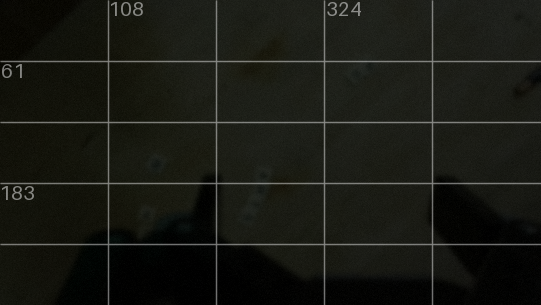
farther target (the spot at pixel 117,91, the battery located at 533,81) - The battery located at 533,81.
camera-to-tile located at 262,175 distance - 47cm.
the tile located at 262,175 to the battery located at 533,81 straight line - 36cm.
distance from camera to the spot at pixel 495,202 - 55cm.
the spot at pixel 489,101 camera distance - 51cm.
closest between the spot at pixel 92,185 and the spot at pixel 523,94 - The spot at pixel 92,185.
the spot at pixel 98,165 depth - 43cm.
